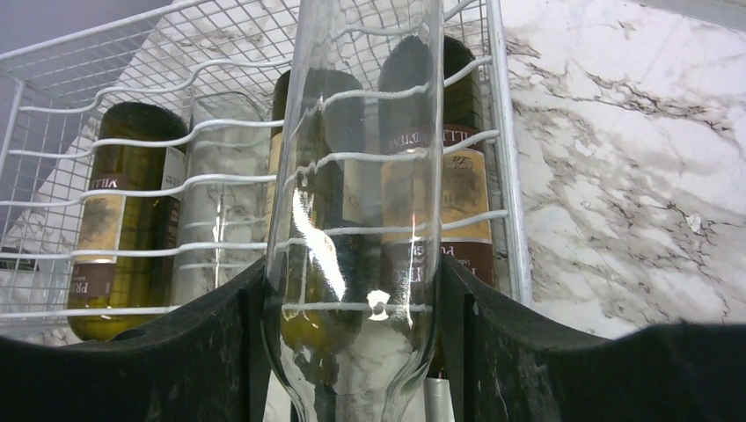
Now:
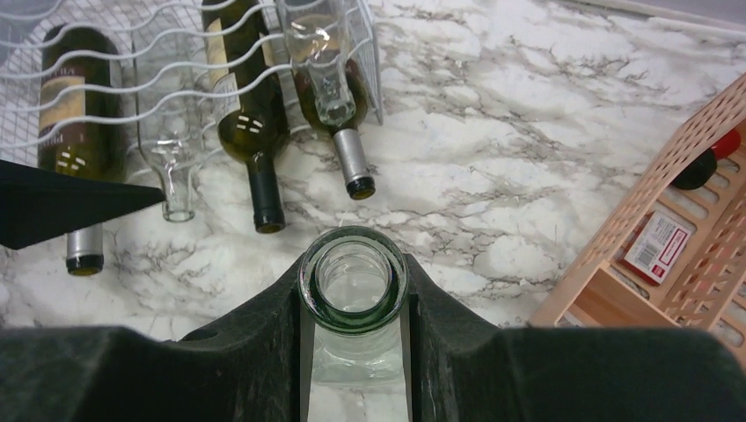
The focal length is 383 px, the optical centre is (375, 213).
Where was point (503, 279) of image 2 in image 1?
out of view
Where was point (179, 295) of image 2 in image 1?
out of view
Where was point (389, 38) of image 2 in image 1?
[564, 143]
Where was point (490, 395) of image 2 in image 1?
on the gripper
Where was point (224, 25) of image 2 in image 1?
hidden
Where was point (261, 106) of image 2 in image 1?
hidden
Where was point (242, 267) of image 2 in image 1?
out of view
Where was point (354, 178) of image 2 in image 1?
out of view
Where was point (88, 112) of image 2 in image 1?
[123, 244]
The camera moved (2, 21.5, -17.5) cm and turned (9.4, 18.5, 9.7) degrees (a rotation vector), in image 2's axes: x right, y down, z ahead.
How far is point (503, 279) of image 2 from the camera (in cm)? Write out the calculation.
Match in image 1: out of view, so can't triangulate
Estimated depth ≈ 38.0 cm
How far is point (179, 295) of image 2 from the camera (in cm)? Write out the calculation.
Match in image 1: out of view, so can't triangulate
Estimated depth ≈ 38.9 cm
